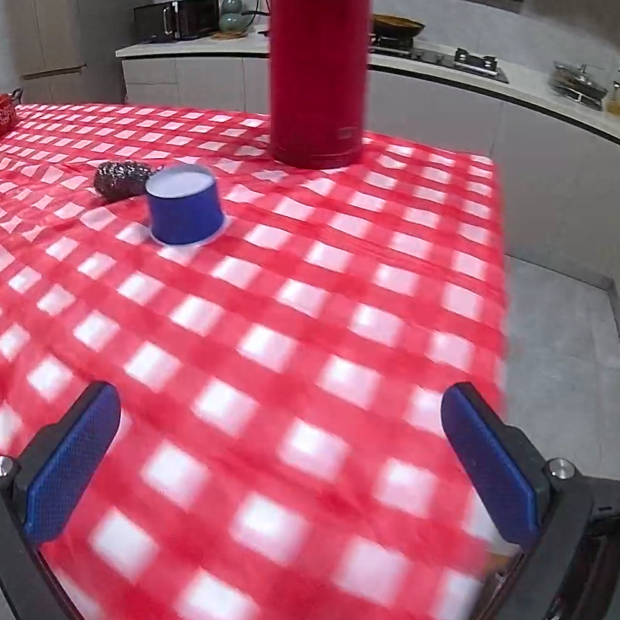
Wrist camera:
<question>How wide is the blue cup from the gripper's point of view, in millimetres?</question>
<answer>67</answer>
<question>Say the depth of the red-and-white checked cloth. Use millimetres.</question>
<answer>191</answer>
